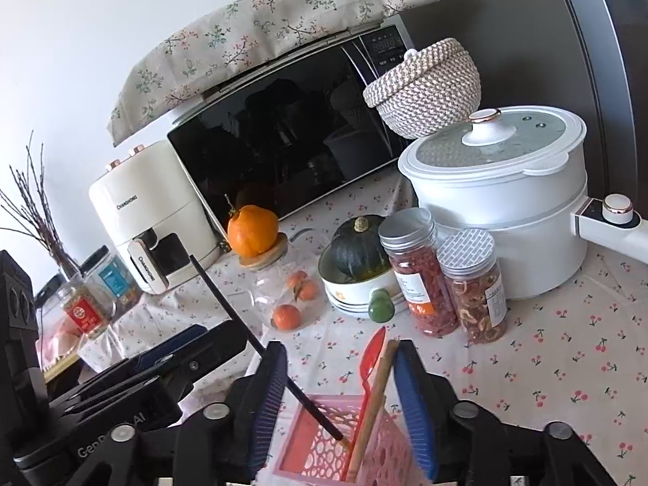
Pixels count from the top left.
If the camera's axes are x right, y down, z forward, what are the coordinates of the squash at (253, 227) relative to the camera, in inches? [-4.8, -2.1, 17.2]
